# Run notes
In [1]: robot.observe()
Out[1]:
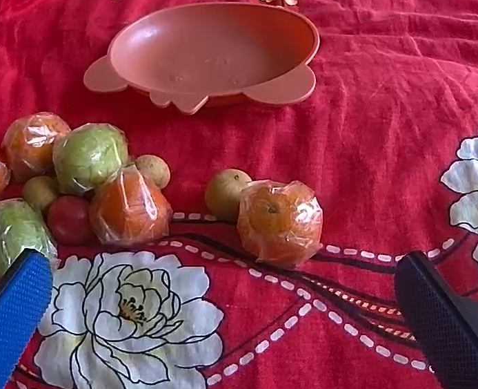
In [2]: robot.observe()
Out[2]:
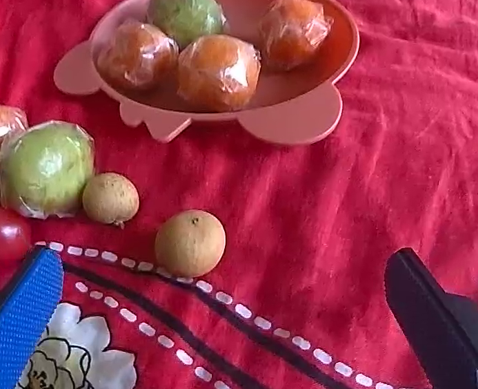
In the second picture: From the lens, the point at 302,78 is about 218 millimeters away.
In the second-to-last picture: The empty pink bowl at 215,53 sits 323 millimeters from the camera.
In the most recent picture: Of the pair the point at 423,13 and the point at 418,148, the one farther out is the point at 423,13.
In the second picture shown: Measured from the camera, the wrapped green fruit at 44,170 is 164 millimeters away.
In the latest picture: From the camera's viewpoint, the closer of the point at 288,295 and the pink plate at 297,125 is the point at 288,295.
